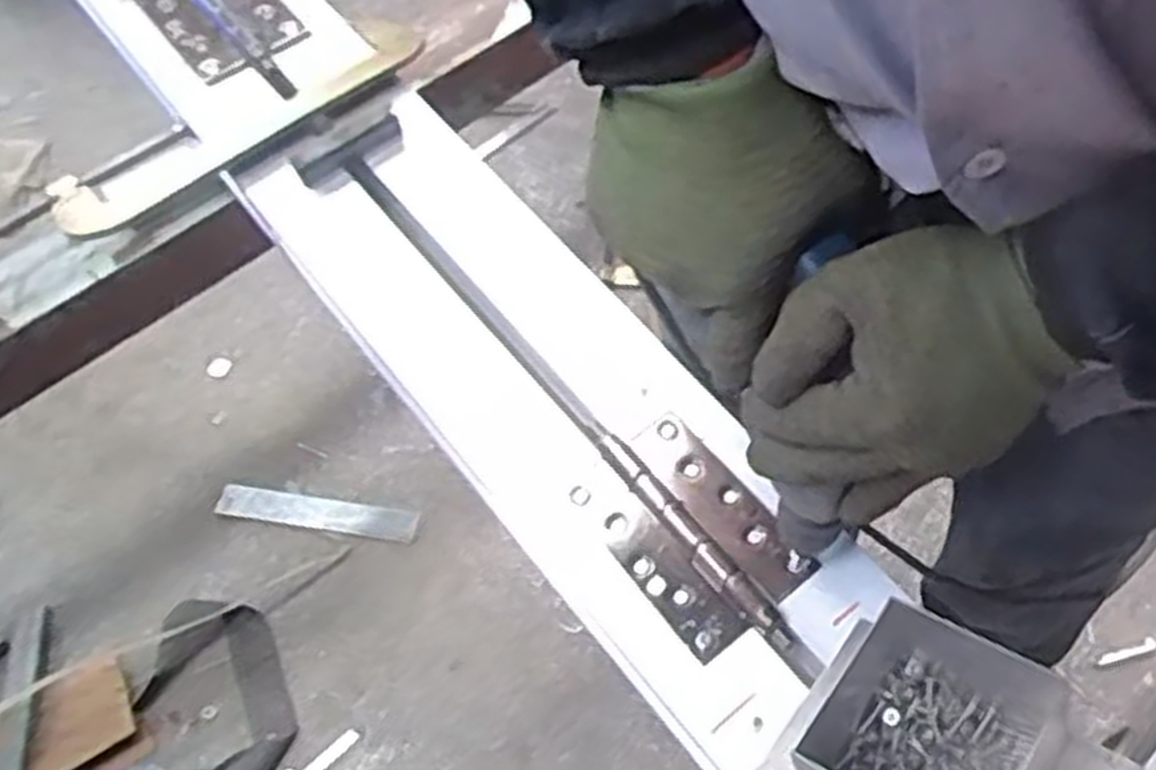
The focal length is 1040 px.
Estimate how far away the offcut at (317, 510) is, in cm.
130.4
